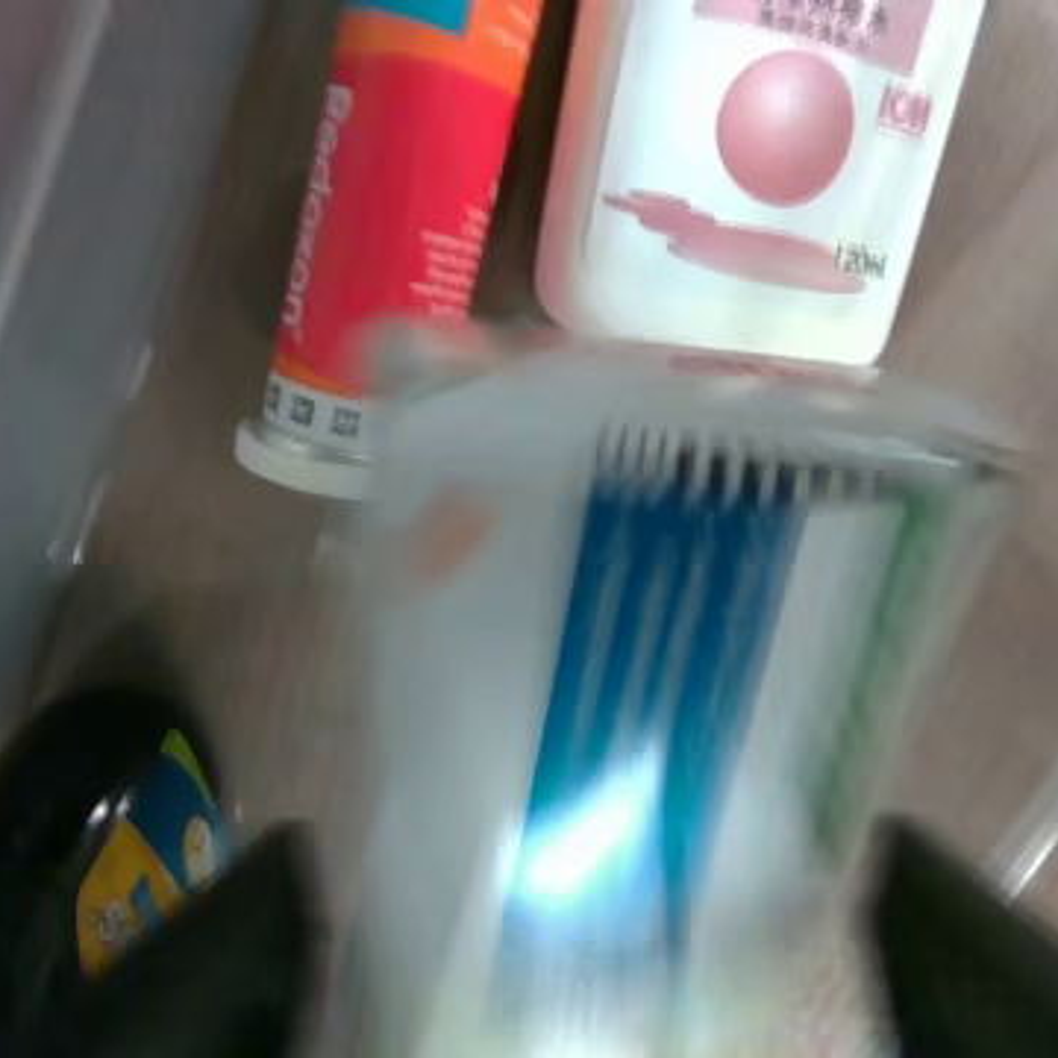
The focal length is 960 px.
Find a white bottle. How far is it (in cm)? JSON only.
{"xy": [756, 119], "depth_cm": 13.7}
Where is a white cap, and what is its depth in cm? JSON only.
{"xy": [307, 468], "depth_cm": 14.6}
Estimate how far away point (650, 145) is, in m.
0.139
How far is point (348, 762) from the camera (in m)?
0.199
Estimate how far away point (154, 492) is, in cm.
17.4
